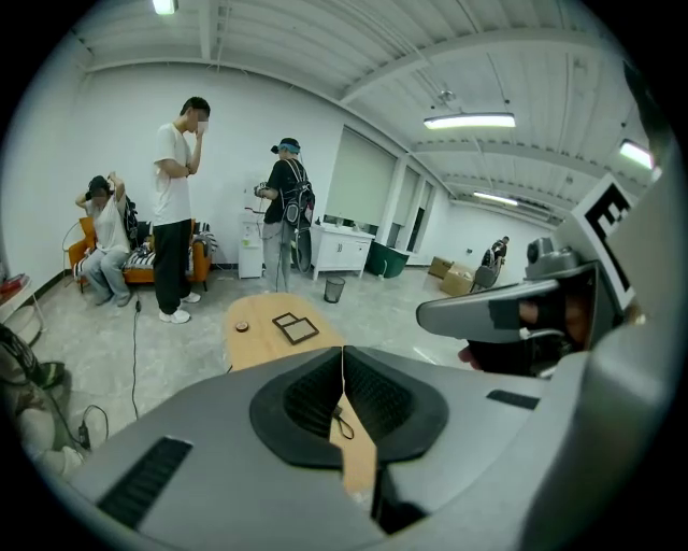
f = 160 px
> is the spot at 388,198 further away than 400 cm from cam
no
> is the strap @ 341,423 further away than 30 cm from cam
yes
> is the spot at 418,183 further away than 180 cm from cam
yes
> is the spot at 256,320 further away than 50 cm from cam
yes
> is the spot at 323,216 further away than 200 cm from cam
yes
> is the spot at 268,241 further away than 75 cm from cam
yes
